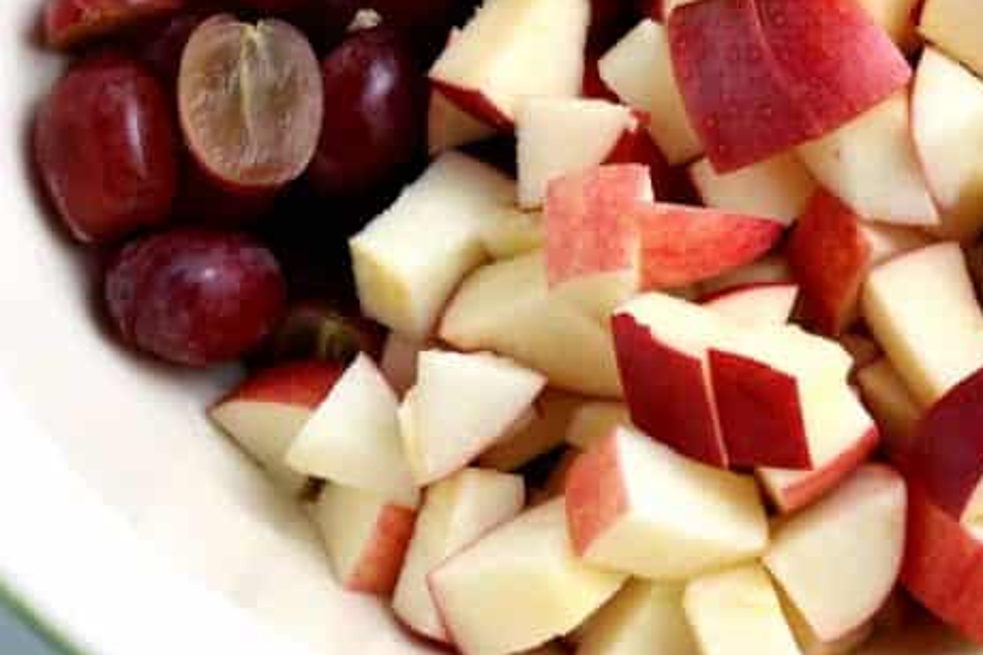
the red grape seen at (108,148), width 0.017 meters.
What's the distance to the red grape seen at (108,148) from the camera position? 0.368 meters.
